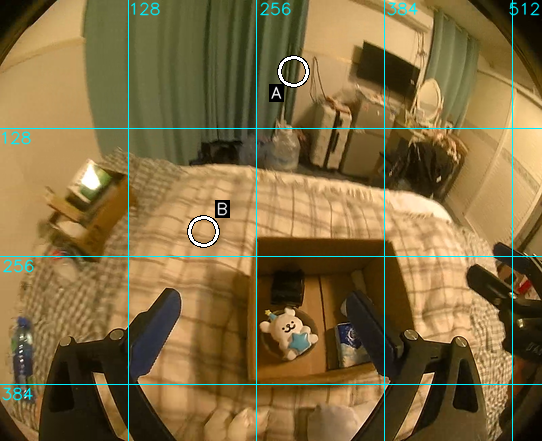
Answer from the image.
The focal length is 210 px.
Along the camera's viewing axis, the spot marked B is 37.3 cm out.
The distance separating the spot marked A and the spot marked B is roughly 181.1 cm.
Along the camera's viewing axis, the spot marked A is 145.5 cm out.
